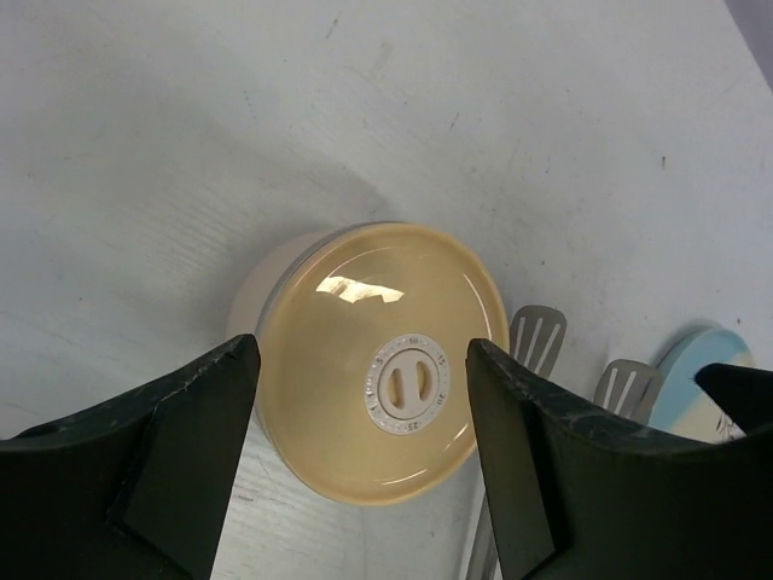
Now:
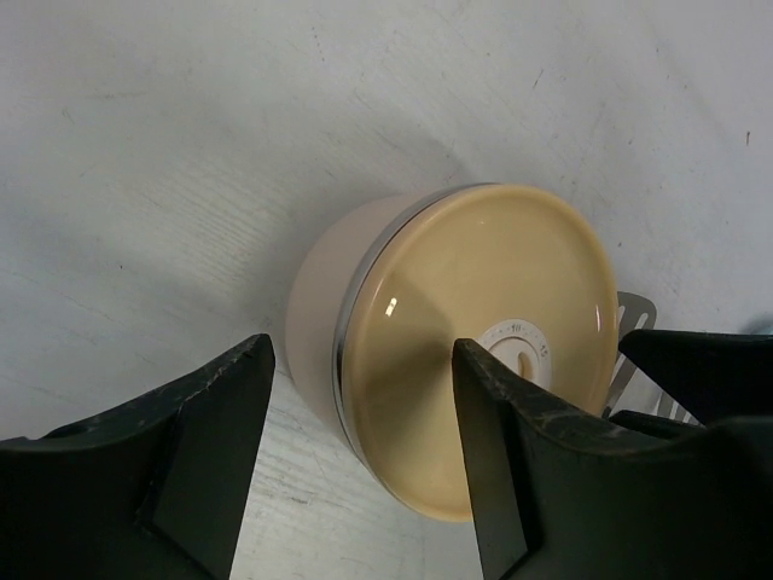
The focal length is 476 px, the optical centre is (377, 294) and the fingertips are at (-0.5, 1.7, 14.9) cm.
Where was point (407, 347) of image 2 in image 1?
[313, 358]
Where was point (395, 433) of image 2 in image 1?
[307, 434]
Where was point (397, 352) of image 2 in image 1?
[304, 362]
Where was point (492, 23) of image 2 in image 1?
[408, 77]
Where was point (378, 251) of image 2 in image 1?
[286, 280]
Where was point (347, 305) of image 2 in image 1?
[261, 324]
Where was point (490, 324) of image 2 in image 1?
[390, 338]
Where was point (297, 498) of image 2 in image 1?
[244, 496]
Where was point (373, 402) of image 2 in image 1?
[282, 405]
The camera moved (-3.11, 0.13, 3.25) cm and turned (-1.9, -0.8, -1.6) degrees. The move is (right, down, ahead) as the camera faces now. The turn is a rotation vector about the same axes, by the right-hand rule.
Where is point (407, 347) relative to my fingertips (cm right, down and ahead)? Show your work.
Match in image 1: (313, 358)
Lens distortion: small
With the camera's turn undone = (313, 358) rotated by (1.9, 0.8, 1.6) degrees = (318, 340)
Shift in x = 318 - 407 = -89 px
Pixels from centre = 318 - 377 = -59 px
Depth = (focal length * move right - pixels from centre * move ahead) / shift = (476 * (-3.11) - (-59) * 3.25) / (-89) = (-1480.36 - (-191.75)) / (-89) = -1288.61 / (-89) = 14.5 cm
Right of the camera = (x - centre x) * depth / focal length = (407 - 377) * 14.5 / 476 = 0.9 cm
Down from the camera = (y - centre y) * depth / focal length = (347 - 294) * 14.5 / 476 = 1.6 cm
From the fingertips = (right, down, depth) - fingertips = (0.9, 1.6, 14.5) - (-0.5, 1.7, 14.9) = (1.4, -0.1, -0.4) cm
Would closing now pinch that exact spot? yes
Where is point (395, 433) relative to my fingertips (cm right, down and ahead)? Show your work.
Match in image 1: (307, 434)
Lens distortion: small
With the camera's turn undone = (307, 434) rotated by (1.9, 0.8, 1.6) degrees = (311, 415)
Shift in x = 311 - 395 = -84 px
Pixels from centre = 311 - 377 = -66 px
Depth = (focal length * move right - pixels from centre * move ahead) / shift = (476 * (-3.11) - (-66) * 3.25) / (-84) = (-1480.36 - (-214.5)) / (-84) = -1265.86 / (-84) = 15.1 cm
Right of the camera = (x - centre x) * depth / focal length = (395 - 377) * 15.1 / 476 = 0.6 cm
Down from the camera = (y - centre y) * depth / focal length = (433 - 294) * 15.1 / 476 = 4.4 cm
From the fingertips = (right, down, depth) - fingertips = (0.6, 4.4, 15.1) - (-0.5, 1.7, 14.9) = (1.1, 2.7, 0.2) cm
Would closing now pinch that exact spot? no
